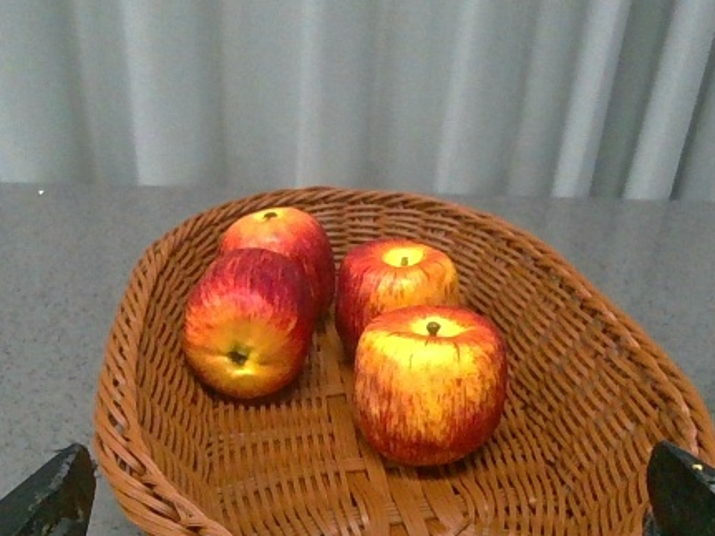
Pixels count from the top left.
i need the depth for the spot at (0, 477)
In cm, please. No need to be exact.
~28 cm
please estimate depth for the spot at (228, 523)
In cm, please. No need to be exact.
~25 cm
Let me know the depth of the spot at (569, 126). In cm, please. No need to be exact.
~67 cm
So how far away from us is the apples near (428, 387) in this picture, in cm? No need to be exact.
~26 cm
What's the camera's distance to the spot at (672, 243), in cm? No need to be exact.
~59 cm
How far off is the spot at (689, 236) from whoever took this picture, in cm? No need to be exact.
~61 cm
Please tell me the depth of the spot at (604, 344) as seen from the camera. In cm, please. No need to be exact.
~31 cm
